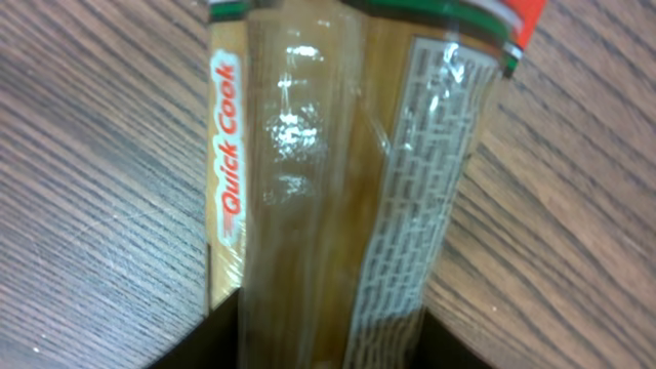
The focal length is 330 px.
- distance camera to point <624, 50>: 3.8 inches
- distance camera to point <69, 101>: 3.8 inches
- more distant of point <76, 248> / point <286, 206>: Point <76, 248>
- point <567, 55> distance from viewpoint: 3.8 inches
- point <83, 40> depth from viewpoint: 3.6 inches
